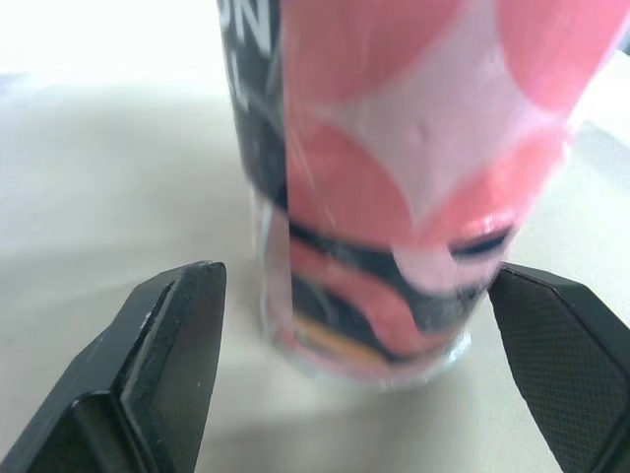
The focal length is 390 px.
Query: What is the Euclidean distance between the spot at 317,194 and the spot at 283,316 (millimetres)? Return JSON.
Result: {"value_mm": 26}
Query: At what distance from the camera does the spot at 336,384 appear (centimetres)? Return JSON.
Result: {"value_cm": 9.5}
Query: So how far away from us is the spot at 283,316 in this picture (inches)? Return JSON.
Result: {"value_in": 2.8}
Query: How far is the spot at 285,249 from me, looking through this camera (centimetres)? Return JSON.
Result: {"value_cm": 6.5}
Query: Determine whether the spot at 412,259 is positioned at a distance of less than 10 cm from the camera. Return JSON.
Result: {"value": true}
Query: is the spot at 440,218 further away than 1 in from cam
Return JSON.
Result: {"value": true}
